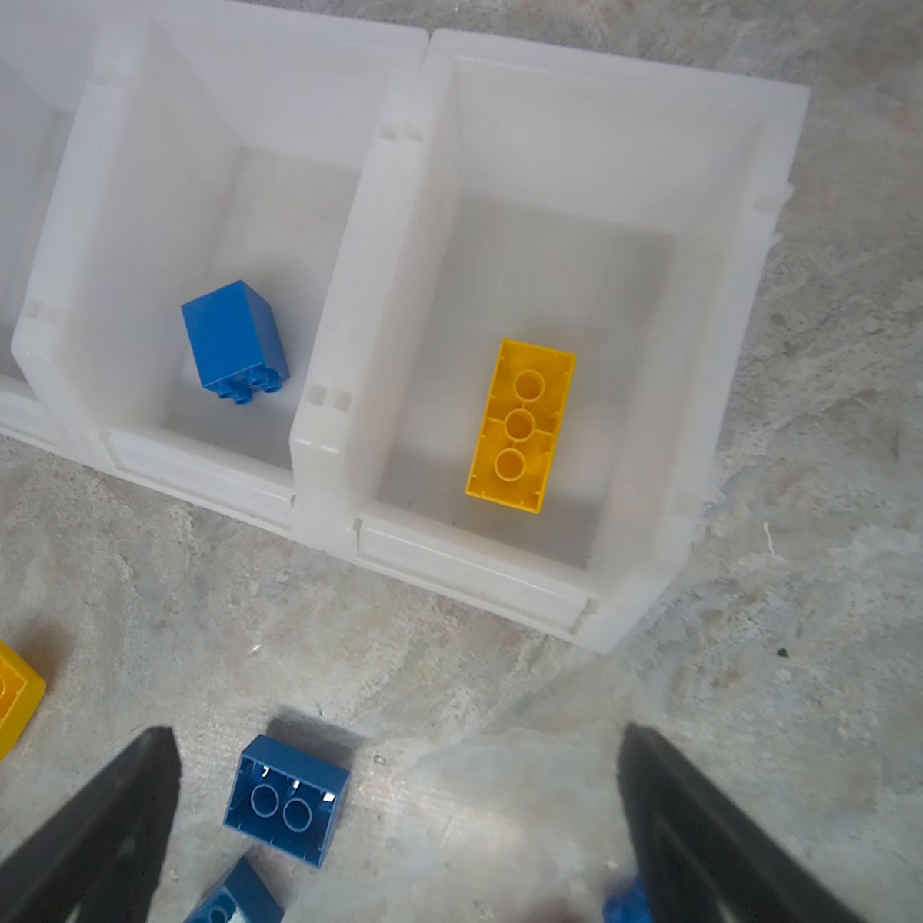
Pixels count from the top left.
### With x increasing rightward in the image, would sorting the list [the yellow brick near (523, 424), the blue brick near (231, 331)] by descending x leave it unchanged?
yes

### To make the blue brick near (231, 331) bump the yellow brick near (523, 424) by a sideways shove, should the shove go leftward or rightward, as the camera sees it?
rightward

